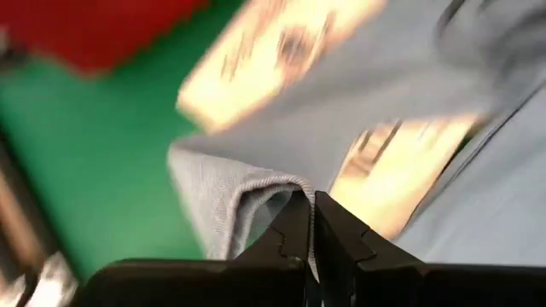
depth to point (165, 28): 371 mm
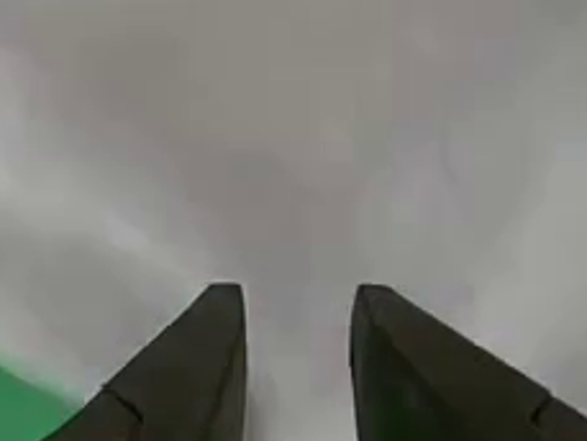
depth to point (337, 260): 176 mm
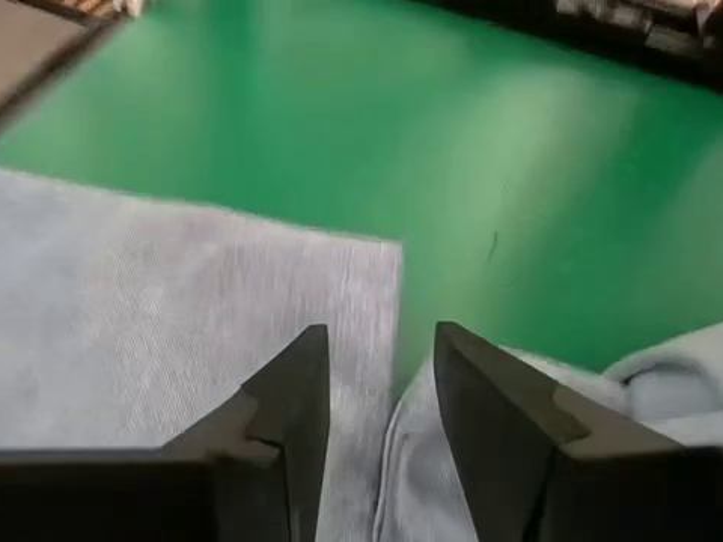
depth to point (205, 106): 252 mm
